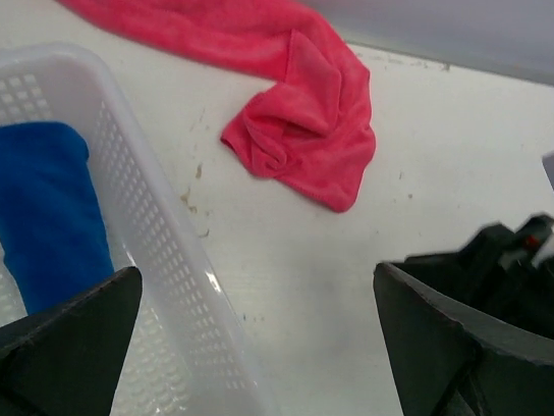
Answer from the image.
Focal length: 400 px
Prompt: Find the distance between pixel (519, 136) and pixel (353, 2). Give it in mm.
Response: 310 millimeters

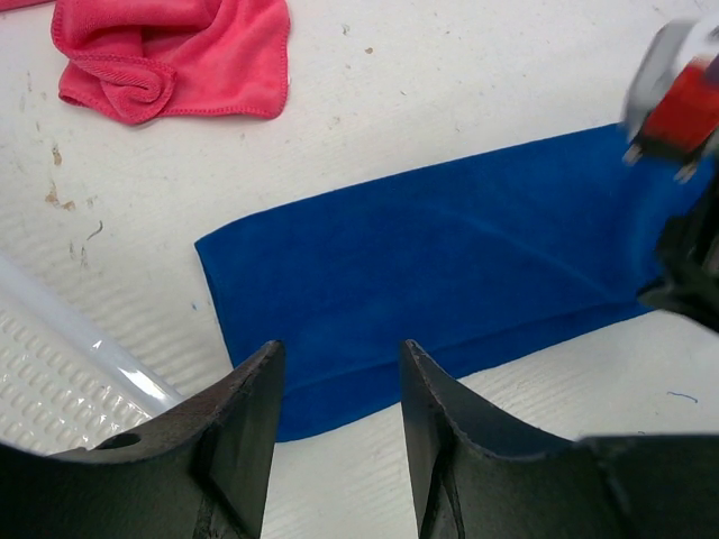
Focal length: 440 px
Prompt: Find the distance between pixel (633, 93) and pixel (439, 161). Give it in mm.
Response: 192 millimeters

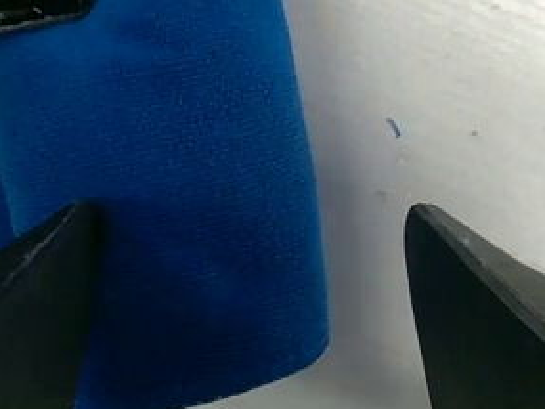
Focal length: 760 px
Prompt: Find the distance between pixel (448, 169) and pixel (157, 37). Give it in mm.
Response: 82 millimeters

